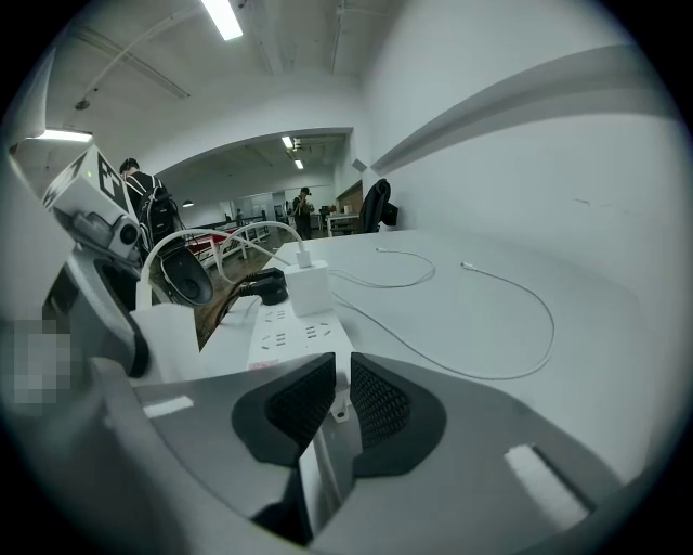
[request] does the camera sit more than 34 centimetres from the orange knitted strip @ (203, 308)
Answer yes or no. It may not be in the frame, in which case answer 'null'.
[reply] null
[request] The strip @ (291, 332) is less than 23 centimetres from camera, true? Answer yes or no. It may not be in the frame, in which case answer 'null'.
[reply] yes
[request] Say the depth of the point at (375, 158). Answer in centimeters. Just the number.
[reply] 187
